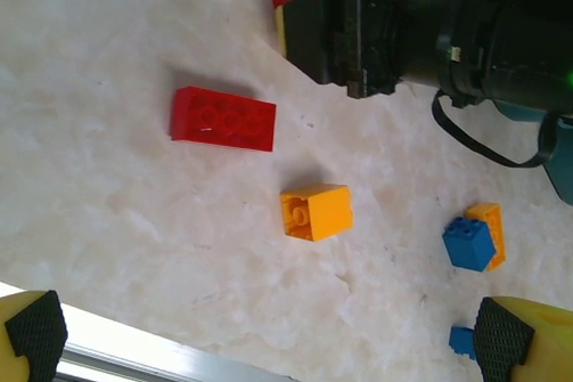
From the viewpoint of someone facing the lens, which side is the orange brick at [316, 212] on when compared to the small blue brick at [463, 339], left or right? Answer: Right.
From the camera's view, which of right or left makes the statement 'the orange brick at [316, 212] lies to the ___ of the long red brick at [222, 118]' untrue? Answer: Left.
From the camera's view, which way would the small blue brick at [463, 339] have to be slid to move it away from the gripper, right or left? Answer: Right.
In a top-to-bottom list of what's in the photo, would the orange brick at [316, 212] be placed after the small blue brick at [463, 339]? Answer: No.
